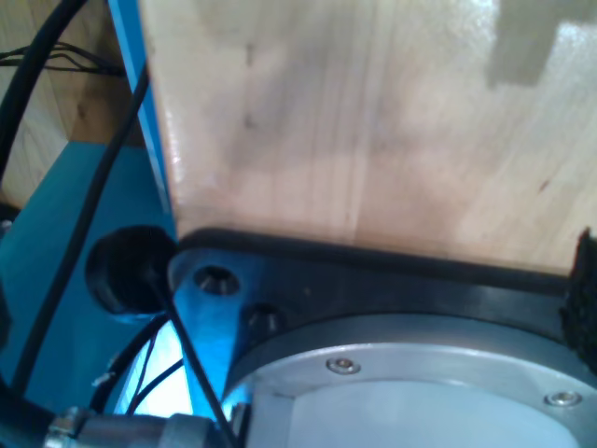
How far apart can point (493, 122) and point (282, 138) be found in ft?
0.13

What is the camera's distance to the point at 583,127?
102mm

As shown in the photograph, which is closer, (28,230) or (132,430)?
(132,430)

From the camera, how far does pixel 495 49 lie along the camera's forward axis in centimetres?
9.4

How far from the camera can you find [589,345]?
124 mm

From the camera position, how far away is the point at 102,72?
3.952 feet

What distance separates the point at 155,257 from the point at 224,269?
0.02 metres

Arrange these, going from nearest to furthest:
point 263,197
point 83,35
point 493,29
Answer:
point 493,29 < point 263,197 < point 83,35

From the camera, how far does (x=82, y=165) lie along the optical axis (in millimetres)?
1307

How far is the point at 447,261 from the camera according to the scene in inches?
5.17

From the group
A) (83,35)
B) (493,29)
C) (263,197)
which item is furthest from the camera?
(83,35)

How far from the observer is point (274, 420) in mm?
149

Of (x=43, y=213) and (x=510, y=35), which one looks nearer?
(x=510, y=35)

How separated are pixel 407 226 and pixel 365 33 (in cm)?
4.6

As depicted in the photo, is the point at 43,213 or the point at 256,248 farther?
the point at 43,213

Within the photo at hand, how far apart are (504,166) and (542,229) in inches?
0.78

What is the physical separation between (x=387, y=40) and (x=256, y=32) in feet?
0.07

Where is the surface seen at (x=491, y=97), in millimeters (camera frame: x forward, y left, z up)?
(101, -34, 23)

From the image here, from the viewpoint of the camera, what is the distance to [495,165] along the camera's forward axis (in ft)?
0.36

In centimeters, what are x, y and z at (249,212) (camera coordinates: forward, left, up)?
(12.9, 1.1, 0.3)

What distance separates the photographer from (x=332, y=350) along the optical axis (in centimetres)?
13.7

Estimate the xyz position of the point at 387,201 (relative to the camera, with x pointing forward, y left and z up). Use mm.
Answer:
(121, -19, 6)

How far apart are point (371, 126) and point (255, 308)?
61mm
